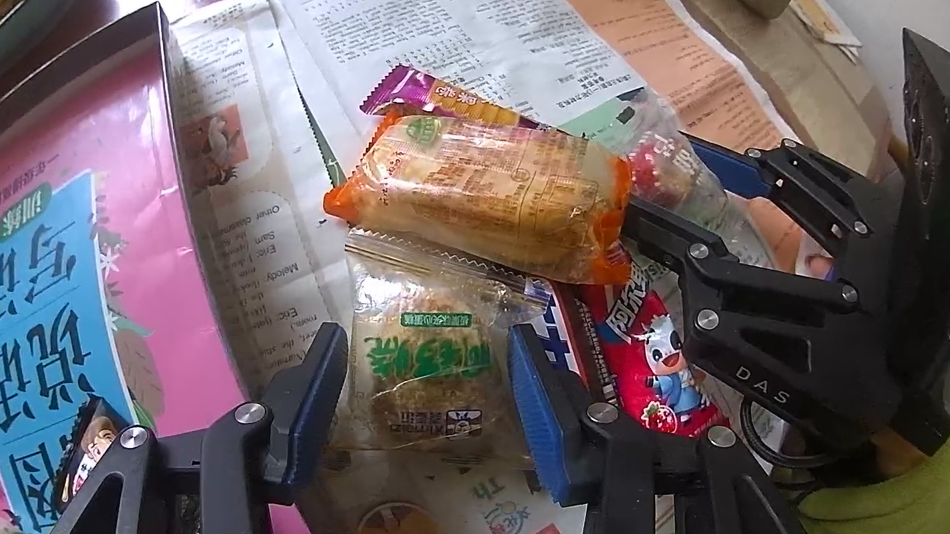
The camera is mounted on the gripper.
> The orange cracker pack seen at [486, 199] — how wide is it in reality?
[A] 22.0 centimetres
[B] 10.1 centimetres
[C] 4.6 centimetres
[C] 4.6 centimetres
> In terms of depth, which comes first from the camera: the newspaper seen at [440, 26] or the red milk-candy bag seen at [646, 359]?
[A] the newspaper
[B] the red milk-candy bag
[B] the red milk-candy bag
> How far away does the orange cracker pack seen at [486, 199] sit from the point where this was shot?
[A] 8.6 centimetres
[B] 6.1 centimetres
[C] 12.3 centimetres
[C] 12.3 centimetres
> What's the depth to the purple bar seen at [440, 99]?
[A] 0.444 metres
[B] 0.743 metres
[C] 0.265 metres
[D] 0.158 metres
[D] 0.158 metres
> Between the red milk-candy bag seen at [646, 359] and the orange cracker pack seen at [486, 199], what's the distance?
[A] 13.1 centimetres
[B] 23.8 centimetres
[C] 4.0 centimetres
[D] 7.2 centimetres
[D] 7.2 centimetres
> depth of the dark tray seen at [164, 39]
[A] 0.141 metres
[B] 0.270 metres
[A] 0.141 metres
